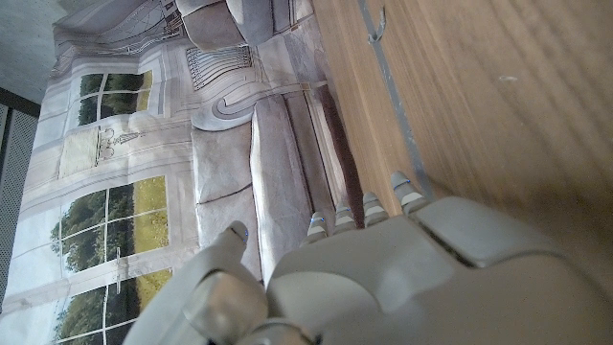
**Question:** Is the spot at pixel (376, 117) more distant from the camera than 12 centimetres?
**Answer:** yep

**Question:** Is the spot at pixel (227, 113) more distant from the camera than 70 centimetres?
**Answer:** nope

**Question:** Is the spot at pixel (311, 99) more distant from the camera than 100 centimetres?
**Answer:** nope

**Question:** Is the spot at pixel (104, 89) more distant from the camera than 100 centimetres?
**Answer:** nope

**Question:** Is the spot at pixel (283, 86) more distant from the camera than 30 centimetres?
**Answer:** yep

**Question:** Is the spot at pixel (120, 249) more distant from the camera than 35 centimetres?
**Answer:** yep

